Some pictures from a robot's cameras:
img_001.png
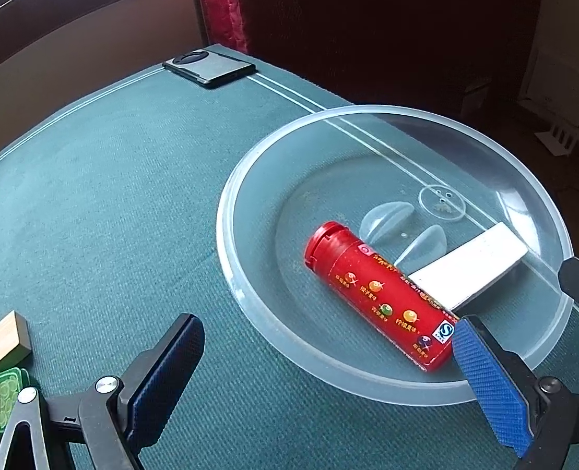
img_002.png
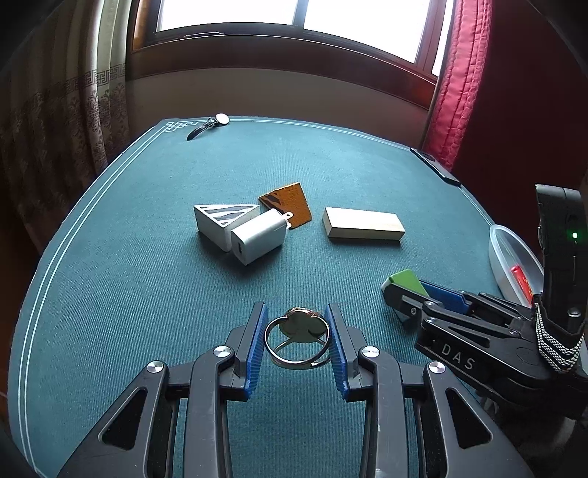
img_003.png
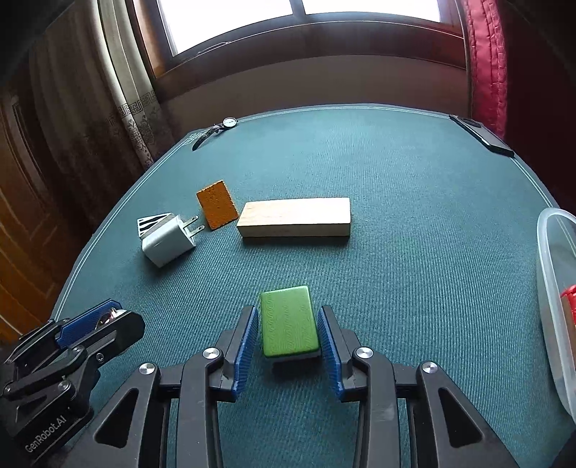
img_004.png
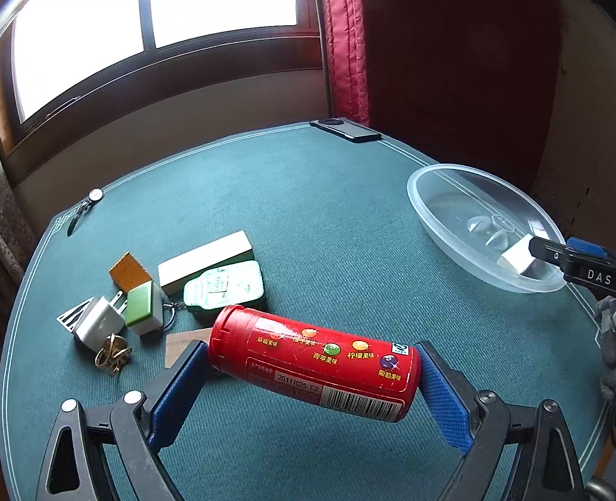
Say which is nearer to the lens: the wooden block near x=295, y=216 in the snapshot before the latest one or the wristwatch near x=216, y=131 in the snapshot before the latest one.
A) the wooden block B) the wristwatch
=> A
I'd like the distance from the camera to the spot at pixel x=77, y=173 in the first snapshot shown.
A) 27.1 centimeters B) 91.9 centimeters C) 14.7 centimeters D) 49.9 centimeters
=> A
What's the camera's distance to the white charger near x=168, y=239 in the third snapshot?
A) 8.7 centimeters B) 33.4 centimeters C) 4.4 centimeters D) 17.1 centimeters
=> D
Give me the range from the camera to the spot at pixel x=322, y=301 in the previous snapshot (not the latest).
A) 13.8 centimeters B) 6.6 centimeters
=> A
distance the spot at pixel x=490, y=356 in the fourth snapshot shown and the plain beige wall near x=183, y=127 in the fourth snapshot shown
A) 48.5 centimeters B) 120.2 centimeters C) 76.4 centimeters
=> C
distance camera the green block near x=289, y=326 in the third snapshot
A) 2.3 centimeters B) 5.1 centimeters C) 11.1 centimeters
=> C
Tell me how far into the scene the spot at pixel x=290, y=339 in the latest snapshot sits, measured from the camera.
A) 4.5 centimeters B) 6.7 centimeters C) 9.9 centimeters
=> C
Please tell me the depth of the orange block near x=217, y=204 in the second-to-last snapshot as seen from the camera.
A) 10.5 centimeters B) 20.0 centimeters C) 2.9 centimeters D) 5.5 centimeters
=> B
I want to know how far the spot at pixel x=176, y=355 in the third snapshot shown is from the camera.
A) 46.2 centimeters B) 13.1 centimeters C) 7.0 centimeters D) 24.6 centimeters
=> B
